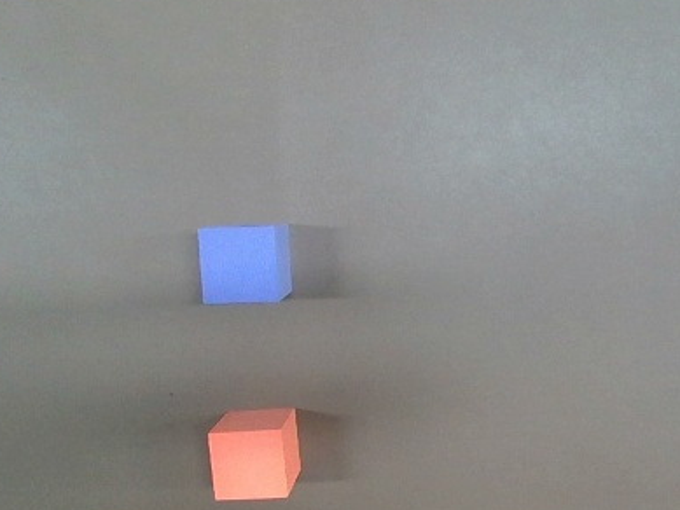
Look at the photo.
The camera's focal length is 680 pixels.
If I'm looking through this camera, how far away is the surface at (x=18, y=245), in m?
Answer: Roughly 0.628 meters.
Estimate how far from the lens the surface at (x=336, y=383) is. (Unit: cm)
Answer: Roughly 60.4 centimeters.
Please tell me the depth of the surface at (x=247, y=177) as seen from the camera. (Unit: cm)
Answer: Roughly 59.6 centimeters.
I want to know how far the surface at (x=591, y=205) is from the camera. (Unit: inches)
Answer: Roughly 22.0 inches.
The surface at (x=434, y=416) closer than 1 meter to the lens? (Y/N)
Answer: Y.
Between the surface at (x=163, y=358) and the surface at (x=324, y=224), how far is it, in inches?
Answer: Roughly 7.5 inches.
